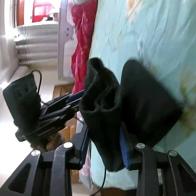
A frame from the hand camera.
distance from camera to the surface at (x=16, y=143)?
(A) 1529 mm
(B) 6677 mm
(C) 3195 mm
A
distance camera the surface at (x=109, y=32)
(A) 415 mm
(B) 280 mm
A
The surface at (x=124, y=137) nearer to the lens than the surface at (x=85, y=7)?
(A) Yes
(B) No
A
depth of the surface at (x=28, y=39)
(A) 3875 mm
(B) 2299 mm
B
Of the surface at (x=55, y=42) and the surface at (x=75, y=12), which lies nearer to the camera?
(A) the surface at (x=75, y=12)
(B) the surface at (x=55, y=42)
A
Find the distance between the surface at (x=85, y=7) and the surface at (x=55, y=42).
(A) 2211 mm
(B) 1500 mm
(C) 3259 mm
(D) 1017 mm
A
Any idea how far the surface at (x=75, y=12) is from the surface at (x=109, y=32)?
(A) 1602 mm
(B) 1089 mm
B
